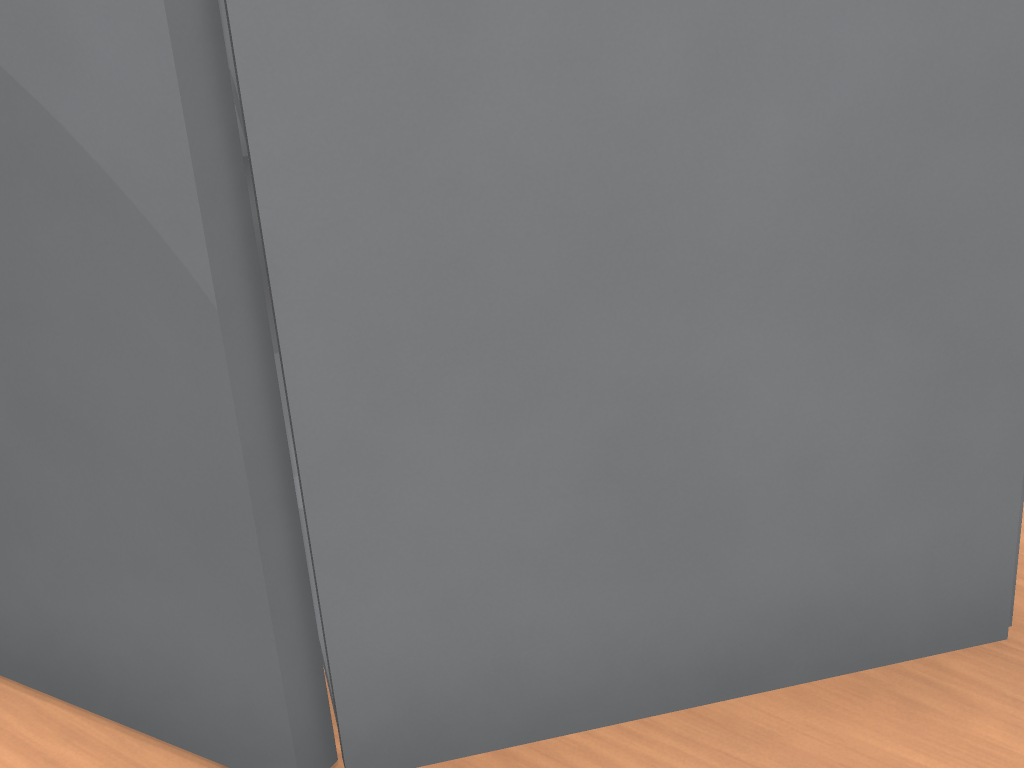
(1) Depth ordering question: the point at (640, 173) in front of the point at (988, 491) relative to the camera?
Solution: Yes.
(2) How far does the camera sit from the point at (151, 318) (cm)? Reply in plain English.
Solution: The depth of the point at (151, 318) is 34.0 cm.
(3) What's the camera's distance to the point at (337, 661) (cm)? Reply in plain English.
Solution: Relative to the camera, the point at (337, 661) sits at a depth of 38.1 cm.
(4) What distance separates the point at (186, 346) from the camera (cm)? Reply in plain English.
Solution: The distance from the camera to the point at (186, 346) is 33.8 cm.
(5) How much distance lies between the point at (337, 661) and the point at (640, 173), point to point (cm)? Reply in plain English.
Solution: Going straight from the point at (337, 661) to the point at (640, 173) covers 13.0 cm.
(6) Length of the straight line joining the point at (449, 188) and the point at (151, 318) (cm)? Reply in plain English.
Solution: distance from the point at (449, 188) to the point at (151, 318) is roughly 6.6 cm
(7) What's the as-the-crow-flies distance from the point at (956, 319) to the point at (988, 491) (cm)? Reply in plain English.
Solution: From the point at (956, 319) to the point at (988, 491) it is 5.0 cm.
